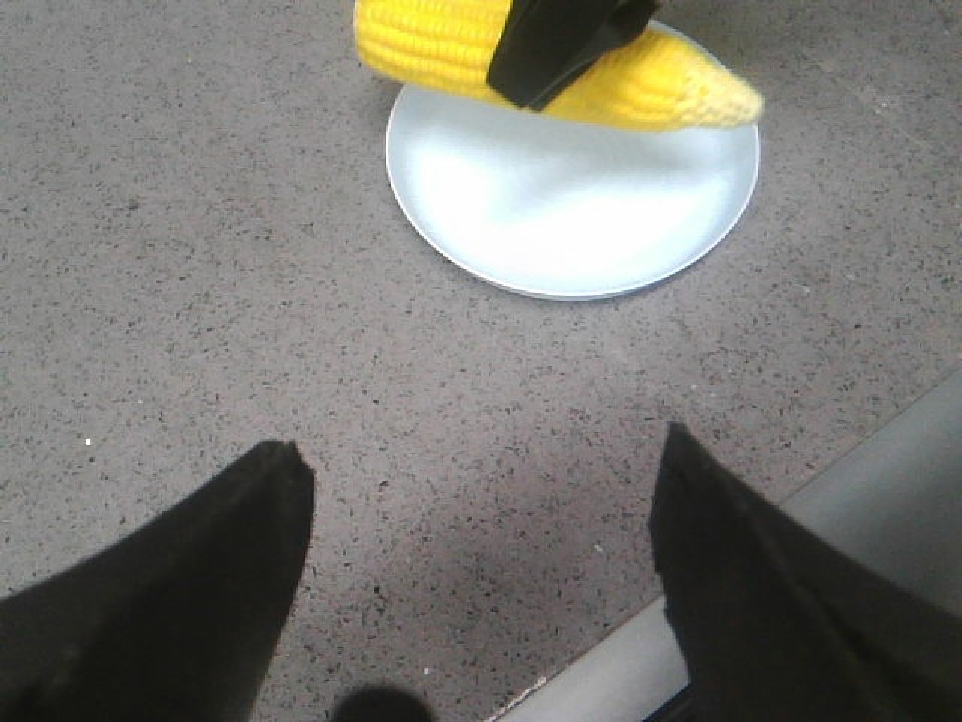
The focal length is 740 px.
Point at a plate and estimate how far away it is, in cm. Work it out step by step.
Position in the image: (552, 209)
Edge pixels: (392, 182), (735, 221)
Apparent size = sqrt((735 - 392)^2 + (221 - 182)^2) = 345 px
True size ≈ 16.4 cm
Distance = focal length * true size / apparent size = 740 * 16.4 / 345 = 35.2 cm
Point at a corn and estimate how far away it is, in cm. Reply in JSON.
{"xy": [656, 83], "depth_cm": 30.4}
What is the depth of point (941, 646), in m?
0.067
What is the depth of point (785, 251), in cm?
35.4
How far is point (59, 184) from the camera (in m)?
0.391
